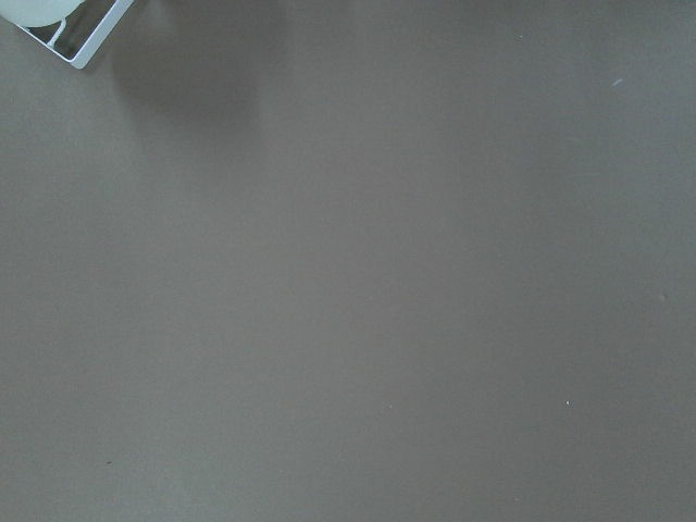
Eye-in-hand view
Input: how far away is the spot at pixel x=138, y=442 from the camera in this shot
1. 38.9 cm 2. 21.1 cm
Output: 1
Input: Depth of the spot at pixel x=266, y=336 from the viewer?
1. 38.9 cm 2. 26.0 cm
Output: 1
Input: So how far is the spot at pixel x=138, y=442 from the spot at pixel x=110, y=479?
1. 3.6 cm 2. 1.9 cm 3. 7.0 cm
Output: 1
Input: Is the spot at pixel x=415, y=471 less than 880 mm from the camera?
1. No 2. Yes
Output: 2
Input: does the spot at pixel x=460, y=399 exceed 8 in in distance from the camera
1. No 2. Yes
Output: 2
